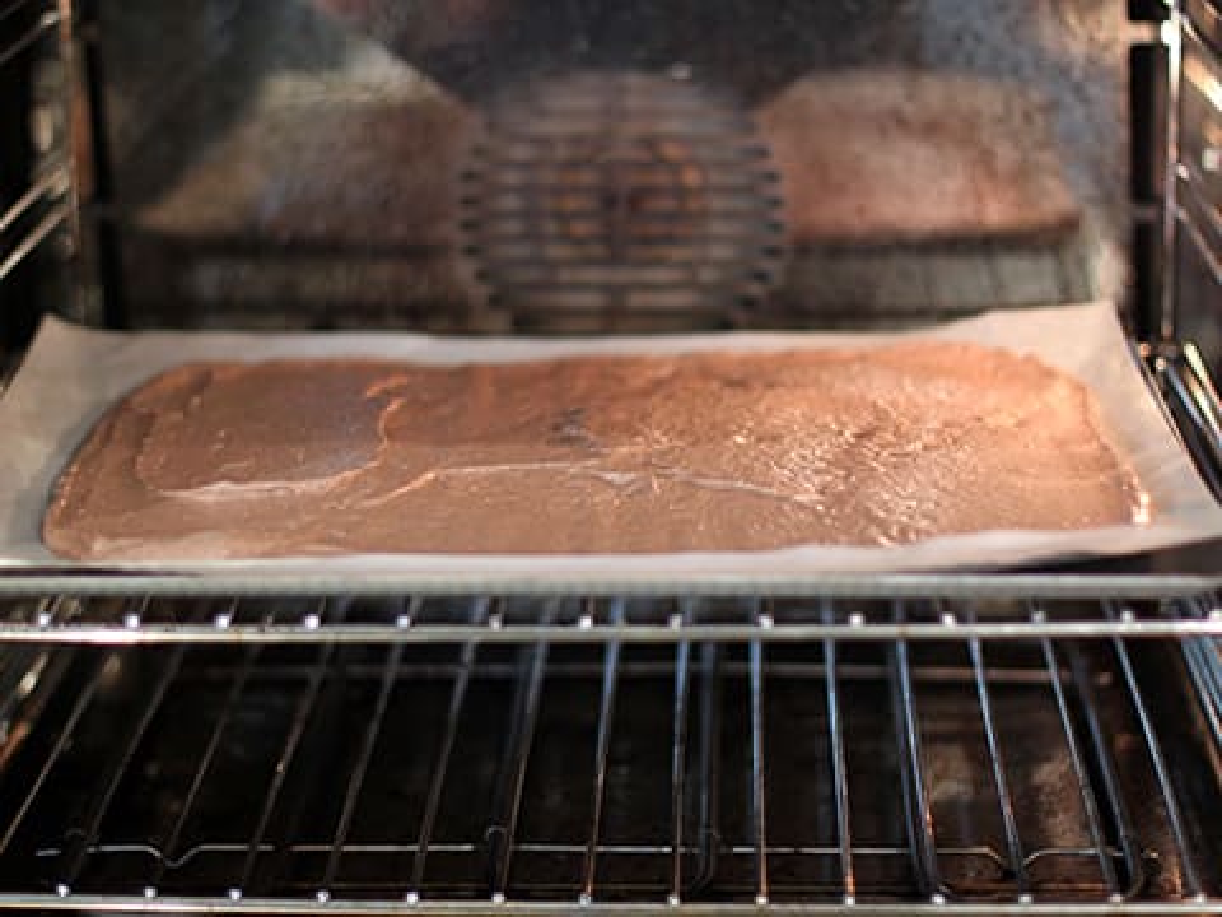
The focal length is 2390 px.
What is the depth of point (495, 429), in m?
0.979
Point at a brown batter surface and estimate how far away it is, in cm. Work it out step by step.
Position in the image: (586, 457)
Opposite edges: (67, 472), (1098, 441)
Span in the image = √((1098 - 67)² + (472 - 441)²) = 1031 px
True span ≈ 40.8 cm
Distance from the camera = focal length · true span / span in the image = 2390 · 40.8 / 1031 = 94.6 cm
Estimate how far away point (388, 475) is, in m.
0.939
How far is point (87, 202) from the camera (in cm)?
108.3
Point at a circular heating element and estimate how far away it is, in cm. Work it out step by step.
Position in the image: (622, 205)
Opposite edges: (464, 187), (780, 222)
Span in the image = √((780 - 464)² + (222 - 187)²) = 318 px
True span ≈ 14.1 cm
Distance from the camera = focal length · true span / span in the image = 2390 · 14.1 / 318 = 106.0 cm
